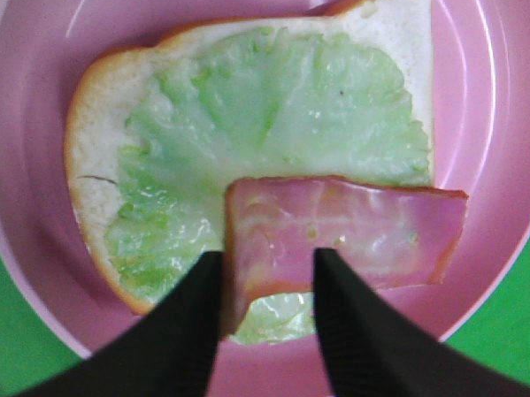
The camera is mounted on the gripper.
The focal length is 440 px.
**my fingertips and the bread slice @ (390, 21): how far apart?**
Roughly 10 centimeters.

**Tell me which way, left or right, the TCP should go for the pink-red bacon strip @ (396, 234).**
It's right for the pink-red bacon strip @ (396, 234).

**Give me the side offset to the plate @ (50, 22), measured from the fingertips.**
I'd say 6 centimeters left.

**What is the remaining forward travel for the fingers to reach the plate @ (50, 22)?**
About 3 centimeters along the axis.

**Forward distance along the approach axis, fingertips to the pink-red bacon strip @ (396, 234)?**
3 centimeters from the fingertips.

